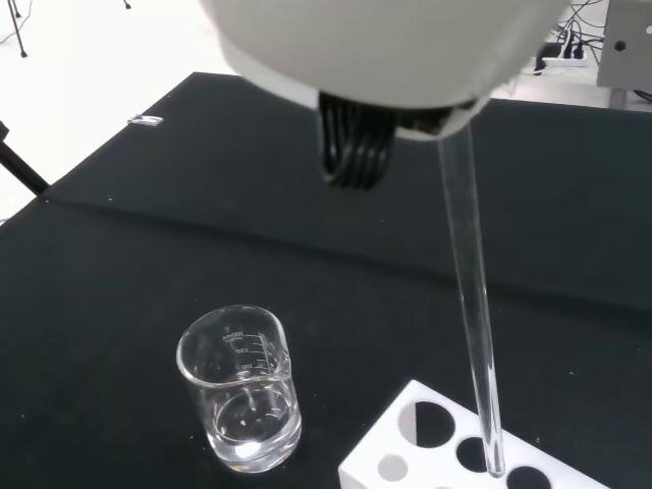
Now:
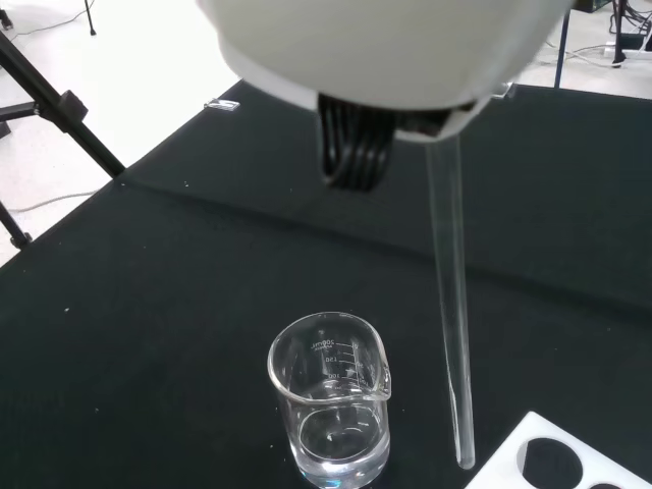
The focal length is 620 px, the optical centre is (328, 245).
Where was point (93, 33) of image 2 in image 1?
[23, 54]
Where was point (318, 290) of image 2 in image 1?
[237, 291]
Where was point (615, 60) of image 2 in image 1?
[537, 68]
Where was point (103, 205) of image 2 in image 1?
[26, 222]
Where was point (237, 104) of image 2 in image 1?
[161, 119]
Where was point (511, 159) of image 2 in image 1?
[418, 162]
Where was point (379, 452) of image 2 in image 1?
[290, 433]
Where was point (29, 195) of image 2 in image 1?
out of view
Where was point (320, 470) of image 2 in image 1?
[236, 454]
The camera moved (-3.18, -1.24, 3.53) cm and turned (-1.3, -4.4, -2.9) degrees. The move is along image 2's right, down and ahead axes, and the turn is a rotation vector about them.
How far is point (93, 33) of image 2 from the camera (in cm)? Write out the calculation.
In image 1: (23, 54)
Lens distortion: small
Without the rotation = (23, 54) rotated by (1.3, 4.4, 2.9) degrees = (88, 31)
Disparity in x = 88 - 93 = -5 px, too small to triangulate
Estimated depth: about 306.9 cm
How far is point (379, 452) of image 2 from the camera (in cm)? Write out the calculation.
In image 1: (290, 433)
Lens distortion: small
Without the rotation = (290, 433) rotated by (1.3, 4.4, 2.9) degrees = (329, 416)
Disparity in x = 329 - 379 = -50 px
Pixels from centre = 329 - 328 = 1 px
Depth = (focal length * move right - pixels from centre * move ahead) / disparity = (620 * (-3.18) - 1 * 3.53) / (-50) = (-1971.6 - 3.53) / (-50) = -1975.13 / (-50) = 39.5 cm
